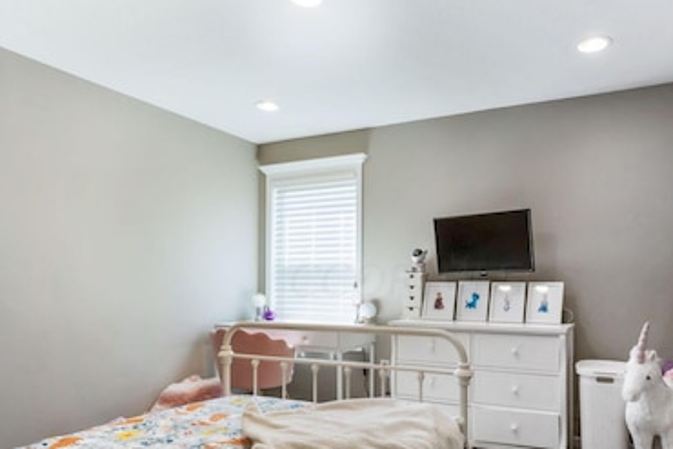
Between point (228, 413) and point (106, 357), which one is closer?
point (228, 413)

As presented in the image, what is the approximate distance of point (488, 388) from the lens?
3.04 meters

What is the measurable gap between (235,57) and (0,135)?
1.36 meters

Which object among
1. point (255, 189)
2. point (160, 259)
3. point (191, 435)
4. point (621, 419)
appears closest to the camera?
point (191, 435)

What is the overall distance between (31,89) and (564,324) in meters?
3.60

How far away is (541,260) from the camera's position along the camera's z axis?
3.40 m

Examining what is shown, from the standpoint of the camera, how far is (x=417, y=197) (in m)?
3.99

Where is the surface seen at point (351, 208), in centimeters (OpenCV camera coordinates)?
(17, -12, 434)

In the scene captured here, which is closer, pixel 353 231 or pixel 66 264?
pixel 66 264

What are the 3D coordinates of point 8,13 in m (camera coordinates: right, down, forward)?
(-1.55, -0.99, 2.79)

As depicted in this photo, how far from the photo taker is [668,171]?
119 inches

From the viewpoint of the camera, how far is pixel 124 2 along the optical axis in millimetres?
2611

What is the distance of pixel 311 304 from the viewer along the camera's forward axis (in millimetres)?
4453

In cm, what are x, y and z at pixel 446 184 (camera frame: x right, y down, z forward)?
(89, -30, 386)

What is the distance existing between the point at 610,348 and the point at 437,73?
2140mm

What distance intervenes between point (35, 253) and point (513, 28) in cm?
299

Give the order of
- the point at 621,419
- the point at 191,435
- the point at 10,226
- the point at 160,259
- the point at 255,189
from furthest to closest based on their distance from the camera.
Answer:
the point at 255,189
the point at 160,259
the point at 10,226
the point at 621,419
the point at 191,435

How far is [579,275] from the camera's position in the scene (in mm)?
3235

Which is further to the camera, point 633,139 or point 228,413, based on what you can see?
point 633,139

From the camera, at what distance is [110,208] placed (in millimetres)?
3612

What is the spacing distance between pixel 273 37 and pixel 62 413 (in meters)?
2.56

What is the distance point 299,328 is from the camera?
2485 mm

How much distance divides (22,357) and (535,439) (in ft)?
10.1
